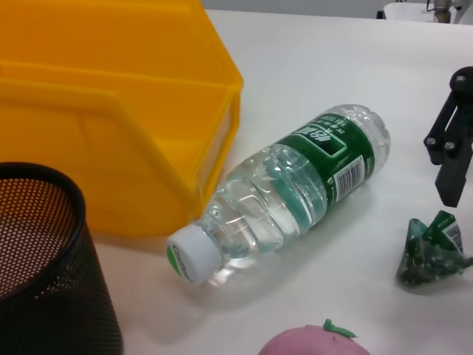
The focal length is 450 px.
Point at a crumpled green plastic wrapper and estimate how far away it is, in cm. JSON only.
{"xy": [429, 252], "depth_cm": 26.3}
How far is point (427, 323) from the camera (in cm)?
25.5
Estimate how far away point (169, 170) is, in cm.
24.8
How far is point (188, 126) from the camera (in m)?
0.37
